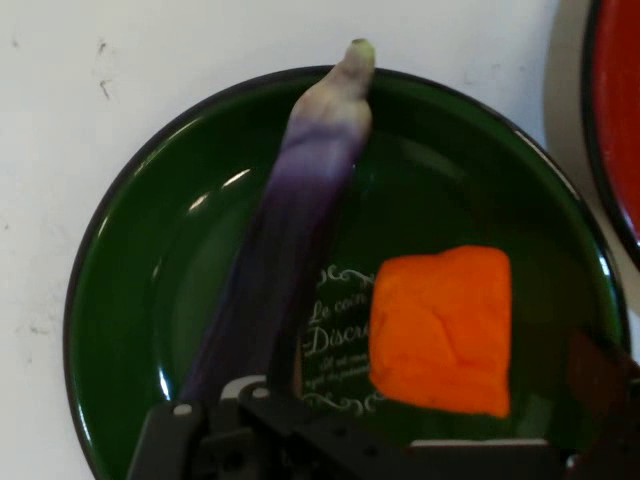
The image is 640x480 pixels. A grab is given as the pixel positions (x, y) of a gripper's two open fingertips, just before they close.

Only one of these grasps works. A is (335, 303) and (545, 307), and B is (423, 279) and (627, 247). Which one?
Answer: A

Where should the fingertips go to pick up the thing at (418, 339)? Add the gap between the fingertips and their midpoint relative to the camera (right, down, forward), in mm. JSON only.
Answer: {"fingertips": [[345, 318], [533, 326]], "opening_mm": 71, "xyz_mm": [45, 32, 233]}

